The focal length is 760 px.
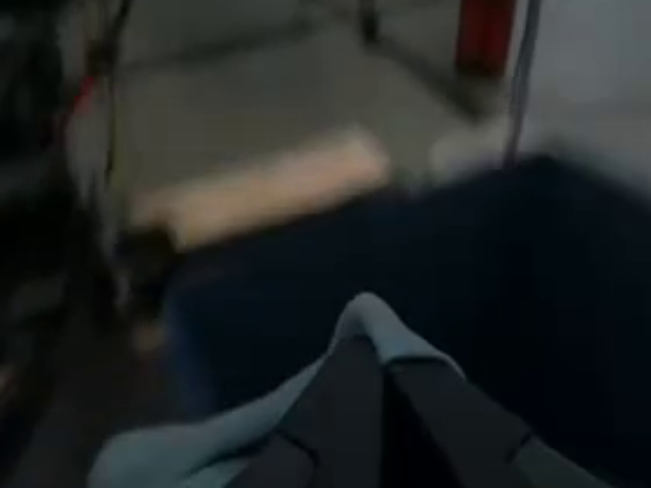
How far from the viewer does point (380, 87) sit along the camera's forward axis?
2.460 meters

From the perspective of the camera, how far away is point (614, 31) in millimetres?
2686

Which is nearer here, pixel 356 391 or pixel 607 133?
pixel 356 391

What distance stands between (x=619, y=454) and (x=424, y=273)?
0.550ft

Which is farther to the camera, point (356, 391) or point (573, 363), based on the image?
point (573, 363)

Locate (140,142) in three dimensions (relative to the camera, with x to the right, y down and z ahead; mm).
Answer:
(-559, -305, 2257)

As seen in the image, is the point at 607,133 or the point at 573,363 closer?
the point at 573,363

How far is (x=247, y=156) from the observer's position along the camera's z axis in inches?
86.25

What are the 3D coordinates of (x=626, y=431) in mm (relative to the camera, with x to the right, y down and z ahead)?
(184, 114, 465)

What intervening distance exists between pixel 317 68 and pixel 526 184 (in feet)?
7.134

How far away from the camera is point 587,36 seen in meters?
2.664

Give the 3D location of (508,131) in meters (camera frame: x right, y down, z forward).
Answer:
(0.522, -0.324, 2.180)

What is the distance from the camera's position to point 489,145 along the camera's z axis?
2.186m

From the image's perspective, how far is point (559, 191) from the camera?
0.467m

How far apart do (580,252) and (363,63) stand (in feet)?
7.202

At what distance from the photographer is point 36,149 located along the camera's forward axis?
491 millimetres

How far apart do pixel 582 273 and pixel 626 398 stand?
80mm

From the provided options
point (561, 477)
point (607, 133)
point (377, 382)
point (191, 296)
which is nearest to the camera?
point (561, 477)

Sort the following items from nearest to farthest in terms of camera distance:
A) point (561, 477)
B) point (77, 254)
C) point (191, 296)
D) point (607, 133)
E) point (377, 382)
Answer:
point (561, 477)
point (377, 382)
point (191, 296)
point (77, 254)
point (607, 133)

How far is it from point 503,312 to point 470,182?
0.347ft

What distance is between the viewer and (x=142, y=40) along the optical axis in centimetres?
276.6

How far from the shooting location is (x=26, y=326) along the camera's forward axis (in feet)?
1.589
